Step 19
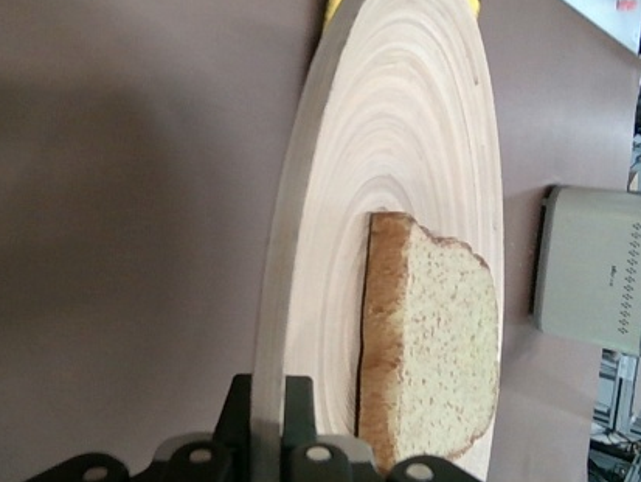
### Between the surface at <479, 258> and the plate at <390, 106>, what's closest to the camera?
The nearer one is the plate at <390, 106>.

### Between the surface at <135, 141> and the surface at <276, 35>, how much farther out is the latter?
The surface at <276, 35> is 79 mm farther back.

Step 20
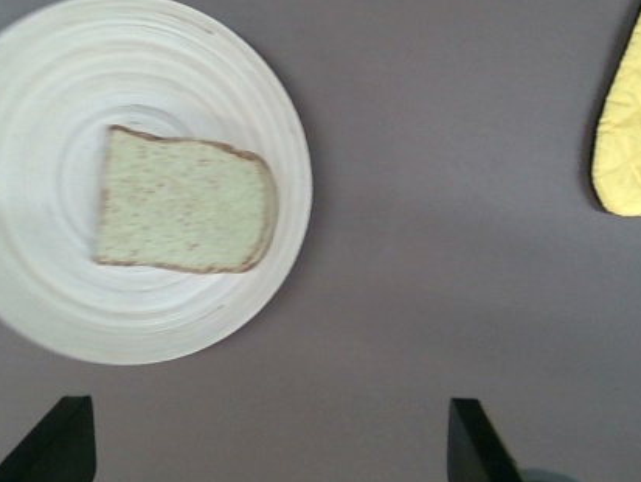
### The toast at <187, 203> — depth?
The camera is 496 mm from the toast at <187, 203>.

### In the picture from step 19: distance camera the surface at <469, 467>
Approximately 301 mm.

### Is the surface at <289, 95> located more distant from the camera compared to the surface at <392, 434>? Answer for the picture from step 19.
Yes

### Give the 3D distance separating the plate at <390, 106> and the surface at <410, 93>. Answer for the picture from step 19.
Roughly 16 mm in a straight line.

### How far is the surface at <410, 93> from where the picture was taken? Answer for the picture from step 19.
244 mm, roughly.

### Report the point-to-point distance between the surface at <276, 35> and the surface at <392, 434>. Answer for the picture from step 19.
Best guess: 292 mm.

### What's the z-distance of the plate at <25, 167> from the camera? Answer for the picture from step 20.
It's 497 mm away.

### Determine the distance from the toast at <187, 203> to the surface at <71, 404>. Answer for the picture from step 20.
Somewhere around 361 mm.

